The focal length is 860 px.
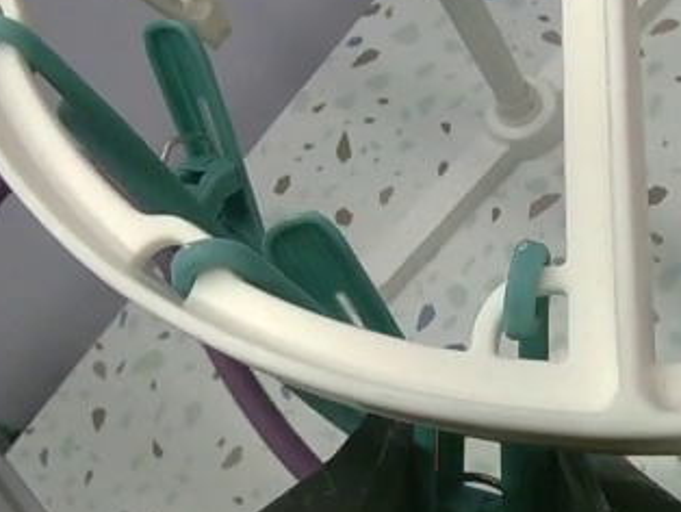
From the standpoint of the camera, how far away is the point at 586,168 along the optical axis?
102mm

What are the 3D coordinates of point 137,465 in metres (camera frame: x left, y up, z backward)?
(0.155, -0.164, -0.691)

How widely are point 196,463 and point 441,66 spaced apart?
1.218 feet

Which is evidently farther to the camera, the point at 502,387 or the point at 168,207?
the point at 168,207

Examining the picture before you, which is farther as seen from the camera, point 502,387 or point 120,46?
point 120,46

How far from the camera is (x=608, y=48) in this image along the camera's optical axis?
10.7cm

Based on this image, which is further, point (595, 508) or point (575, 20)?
point (575, 20)

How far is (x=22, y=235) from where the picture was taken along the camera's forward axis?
2.402 feet

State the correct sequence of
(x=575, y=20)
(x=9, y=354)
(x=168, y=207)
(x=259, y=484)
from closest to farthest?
(x=575, y=20)
(x=168, y=207)
(x=259, y=484)
(x=9, y=354)

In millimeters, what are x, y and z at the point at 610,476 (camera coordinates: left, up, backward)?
(-32, -26, -98)

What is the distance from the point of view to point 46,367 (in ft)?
2.613

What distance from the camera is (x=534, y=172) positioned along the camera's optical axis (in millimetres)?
622

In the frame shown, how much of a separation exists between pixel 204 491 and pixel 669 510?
0.596 meters

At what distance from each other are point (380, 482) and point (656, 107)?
1.830ft

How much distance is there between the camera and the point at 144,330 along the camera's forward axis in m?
0.751

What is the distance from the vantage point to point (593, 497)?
9.1 cm

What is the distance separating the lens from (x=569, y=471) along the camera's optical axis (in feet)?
0.339

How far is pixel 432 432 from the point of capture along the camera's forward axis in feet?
0.388

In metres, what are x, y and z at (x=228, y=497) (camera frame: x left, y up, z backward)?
(0.080, -0.176, -0.633)

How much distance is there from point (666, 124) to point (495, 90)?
0.408 ft

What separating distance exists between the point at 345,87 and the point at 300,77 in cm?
5.8

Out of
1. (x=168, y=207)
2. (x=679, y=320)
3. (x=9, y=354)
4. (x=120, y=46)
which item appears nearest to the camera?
(x=168, y=207)

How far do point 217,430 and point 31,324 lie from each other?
213 millimetres
